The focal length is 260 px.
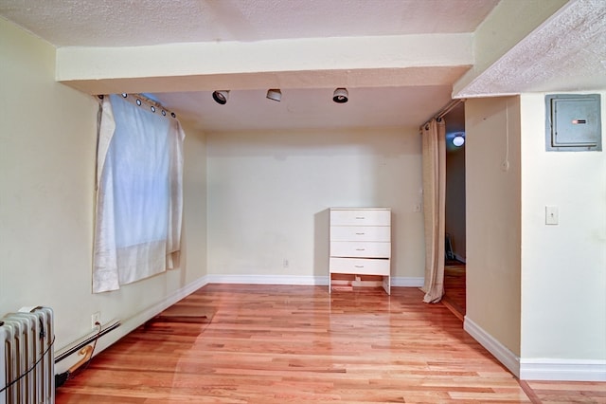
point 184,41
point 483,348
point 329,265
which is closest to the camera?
point 184,41

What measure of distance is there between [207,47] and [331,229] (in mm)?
2430

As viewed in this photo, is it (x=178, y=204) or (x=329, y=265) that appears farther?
(x=329, y=265)

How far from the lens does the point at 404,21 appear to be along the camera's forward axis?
53.2 inches

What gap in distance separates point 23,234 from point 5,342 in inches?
23.5

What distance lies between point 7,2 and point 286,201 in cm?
296

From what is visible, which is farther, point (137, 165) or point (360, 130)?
point (360, 130)

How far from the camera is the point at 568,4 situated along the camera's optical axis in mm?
918

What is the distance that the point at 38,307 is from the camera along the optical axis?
141cm

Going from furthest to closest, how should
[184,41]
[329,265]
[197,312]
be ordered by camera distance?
[329,265] → [197,312] → [184,41]

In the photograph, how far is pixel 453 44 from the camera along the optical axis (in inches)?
57.7

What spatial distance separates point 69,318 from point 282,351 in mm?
1504

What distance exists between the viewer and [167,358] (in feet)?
6.40

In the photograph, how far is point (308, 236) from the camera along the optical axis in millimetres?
3758

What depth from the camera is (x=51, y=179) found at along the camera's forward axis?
1631 millimetres

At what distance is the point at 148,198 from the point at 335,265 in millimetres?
2282

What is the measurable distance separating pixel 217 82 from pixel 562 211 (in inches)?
94.9

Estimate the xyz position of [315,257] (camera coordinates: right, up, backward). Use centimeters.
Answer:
(18, -80, -374)

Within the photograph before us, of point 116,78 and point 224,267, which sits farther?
point 224,267

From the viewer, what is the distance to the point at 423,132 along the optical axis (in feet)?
11.1

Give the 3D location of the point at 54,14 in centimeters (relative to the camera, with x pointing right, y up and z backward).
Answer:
(-127, 96, -132)

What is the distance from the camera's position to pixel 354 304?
3008 millimetres

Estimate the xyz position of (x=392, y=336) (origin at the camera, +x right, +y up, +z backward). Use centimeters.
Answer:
(79, -118, -228)
